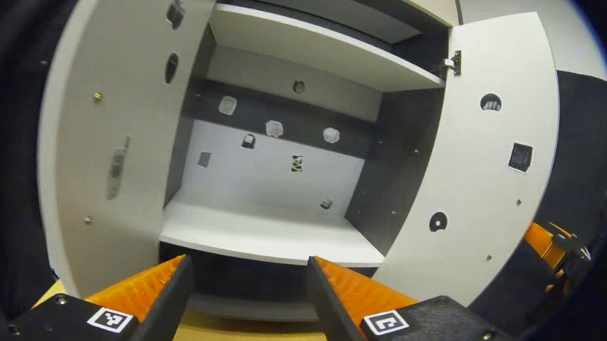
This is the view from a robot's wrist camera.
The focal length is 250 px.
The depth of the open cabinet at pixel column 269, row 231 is 48.6 centimeters.
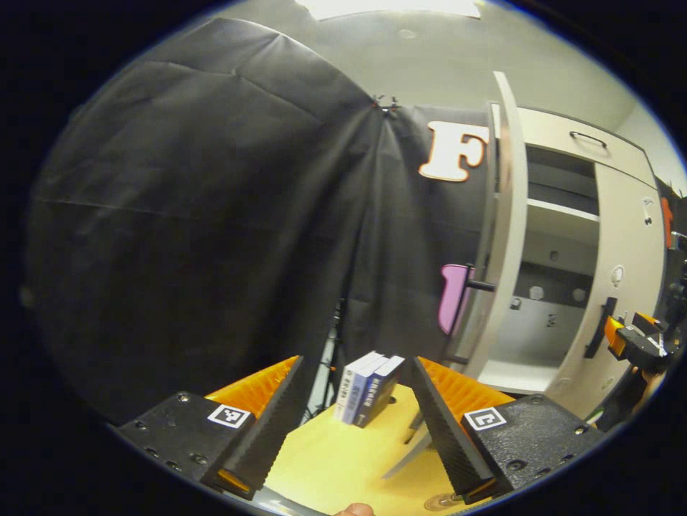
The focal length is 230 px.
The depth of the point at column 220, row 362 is 46.5 centimeters.
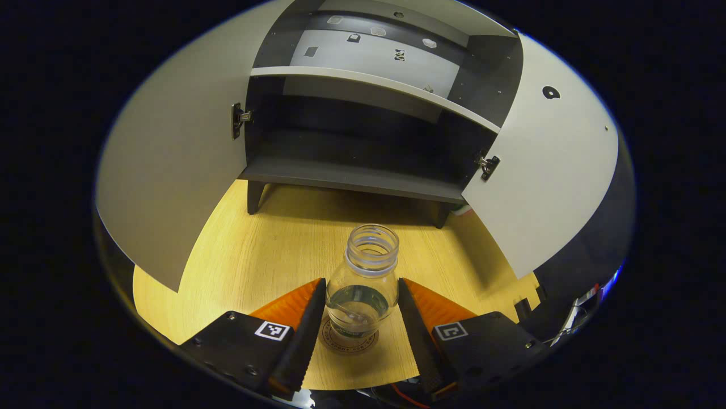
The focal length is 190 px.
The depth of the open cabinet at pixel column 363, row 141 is 44.4 centimeters.
